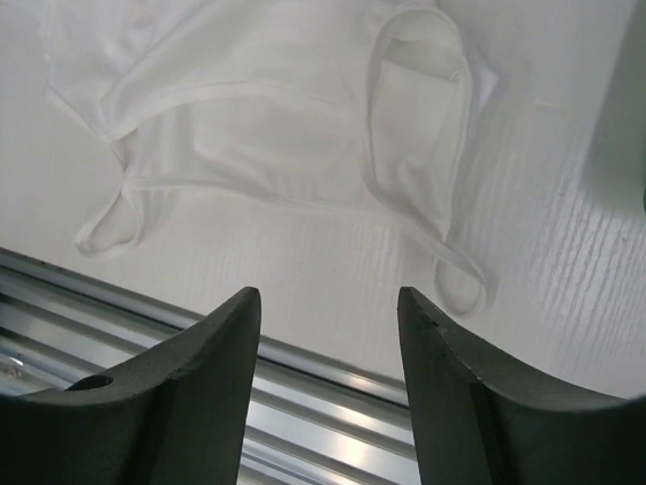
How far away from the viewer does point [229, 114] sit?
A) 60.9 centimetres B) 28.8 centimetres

B

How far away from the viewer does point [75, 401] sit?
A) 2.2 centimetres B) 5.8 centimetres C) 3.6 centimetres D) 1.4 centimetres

B

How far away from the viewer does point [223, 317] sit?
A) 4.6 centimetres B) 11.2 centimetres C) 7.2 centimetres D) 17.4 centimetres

B

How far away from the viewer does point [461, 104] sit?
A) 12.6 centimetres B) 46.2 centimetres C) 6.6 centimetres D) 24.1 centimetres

D

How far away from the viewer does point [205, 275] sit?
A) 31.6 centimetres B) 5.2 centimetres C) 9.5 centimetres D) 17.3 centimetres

A

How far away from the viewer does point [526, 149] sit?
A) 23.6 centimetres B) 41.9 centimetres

A

